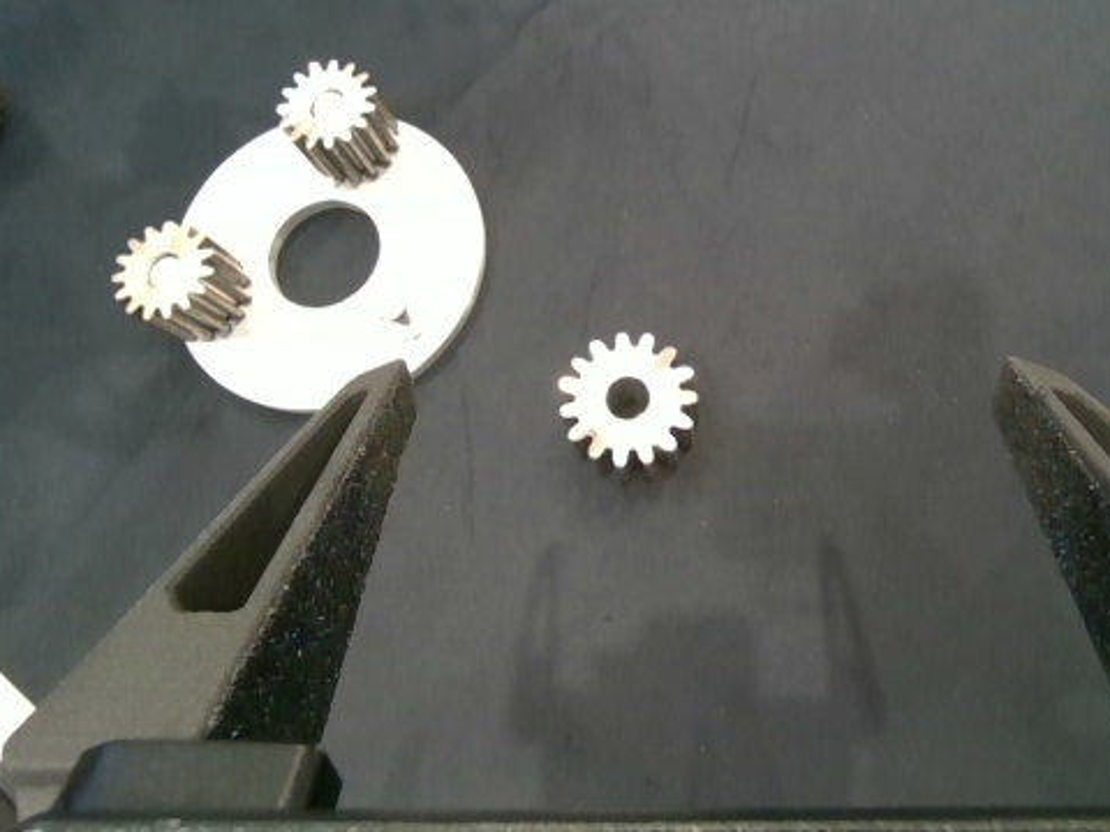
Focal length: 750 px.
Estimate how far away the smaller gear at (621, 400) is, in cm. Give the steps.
Actual size ≈ 4.8 cm
Edges: (562, 405), (693, 394)
Apparent size = sqrt((693 - 562)^2 + (405 - 394)^2) = 131 px
Distance = focal length * actual size / apparent size = 750 * 4.8 / 131 = 27.5 cm
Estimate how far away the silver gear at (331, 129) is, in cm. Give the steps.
Actual size ≈ 3.9 cm
Edges: (306, 156), (373, 88)
Apparent size = sqrt((373 - 306)^2 + (156 - 88)^2) = 95 px
Distance = focal length * actual size / apparent size = 750 * 3.9 / 95 = 30.8 cm
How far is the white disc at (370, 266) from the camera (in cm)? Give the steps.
Actual size ≈ 10.5 cm
Edges: (244, 269), (482, 264)
Apparent size = sqrt((482 - 244)^2 + (269 - 264)^2) = 238 px
Distance = focal length * actual size / apparent size = 750 * 10.5 / 238 = 33.1 cm
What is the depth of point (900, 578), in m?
0.276
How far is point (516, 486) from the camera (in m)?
0.297
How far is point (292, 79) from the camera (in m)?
0.355
